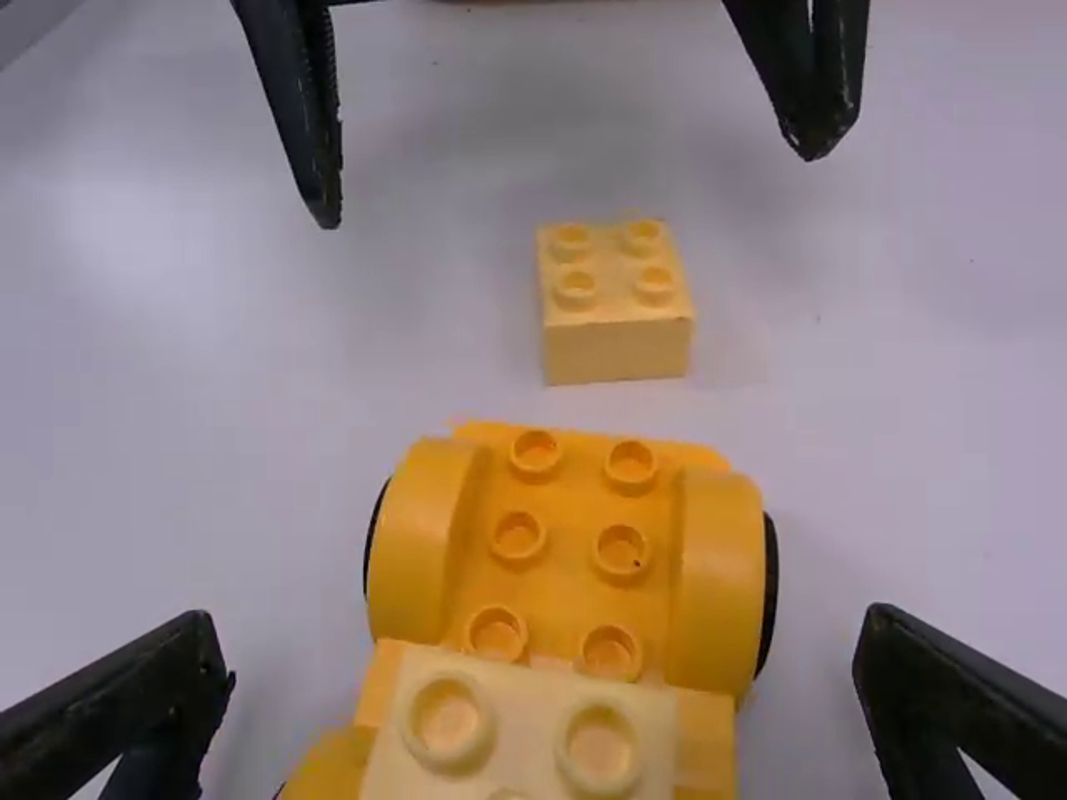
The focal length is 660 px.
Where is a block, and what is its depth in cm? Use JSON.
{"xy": [617, 307], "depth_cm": 14.0}
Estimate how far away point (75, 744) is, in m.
0.067
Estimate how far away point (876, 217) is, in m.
0.187
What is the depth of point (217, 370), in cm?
16.2
